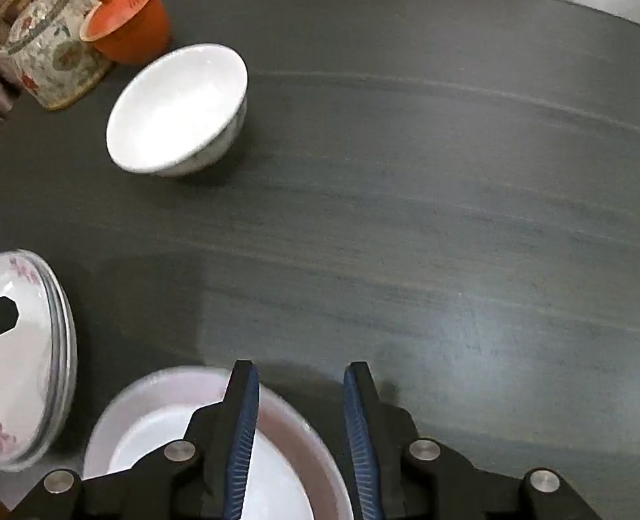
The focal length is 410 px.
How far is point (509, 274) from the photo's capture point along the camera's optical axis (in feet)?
0.736

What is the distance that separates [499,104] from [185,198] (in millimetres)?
242

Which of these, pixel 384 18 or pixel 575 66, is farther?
pixel 384 18

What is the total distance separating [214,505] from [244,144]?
0.871 ft

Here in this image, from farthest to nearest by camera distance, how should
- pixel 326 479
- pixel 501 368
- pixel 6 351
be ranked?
pixel 6 351 → pixel 501 368 → pixel 326 479

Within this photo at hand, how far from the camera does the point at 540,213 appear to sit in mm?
231

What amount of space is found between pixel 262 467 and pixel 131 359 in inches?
5.72

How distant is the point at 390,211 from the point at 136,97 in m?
0.209

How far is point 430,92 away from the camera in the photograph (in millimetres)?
274

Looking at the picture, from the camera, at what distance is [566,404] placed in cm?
19.3

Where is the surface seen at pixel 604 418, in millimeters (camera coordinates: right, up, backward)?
(171, -92, -184)

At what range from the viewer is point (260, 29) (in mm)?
334

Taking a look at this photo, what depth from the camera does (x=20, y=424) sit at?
0.243m

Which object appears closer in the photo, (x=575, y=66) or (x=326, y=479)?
(x=326, y=479)

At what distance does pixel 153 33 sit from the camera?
12.65 inches

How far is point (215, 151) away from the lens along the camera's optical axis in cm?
25.4

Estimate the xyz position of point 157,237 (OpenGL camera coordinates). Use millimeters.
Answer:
(-120, 17, -282)

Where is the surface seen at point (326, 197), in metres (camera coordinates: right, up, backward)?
(0.005, 0.041, -0.264)

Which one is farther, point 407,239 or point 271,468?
point 407,239

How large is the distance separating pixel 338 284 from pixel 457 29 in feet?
0.785

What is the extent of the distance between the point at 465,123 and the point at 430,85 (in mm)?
42

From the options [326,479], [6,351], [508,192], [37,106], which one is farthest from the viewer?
[37,106]

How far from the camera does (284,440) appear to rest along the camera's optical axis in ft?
0.532
